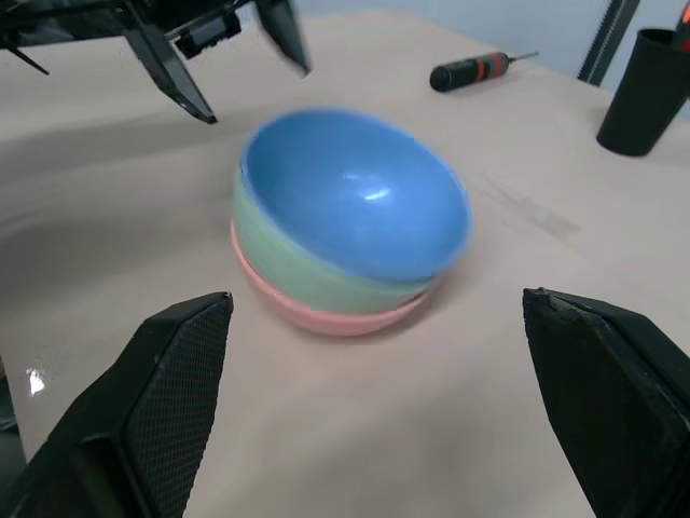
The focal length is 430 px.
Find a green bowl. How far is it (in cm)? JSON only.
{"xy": [295, 272], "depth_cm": 21.8}
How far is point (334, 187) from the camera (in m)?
0.306
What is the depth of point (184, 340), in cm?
7.4
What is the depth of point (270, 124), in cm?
26.3
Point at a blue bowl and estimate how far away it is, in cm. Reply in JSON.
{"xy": [346, 182], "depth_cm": 30.9}
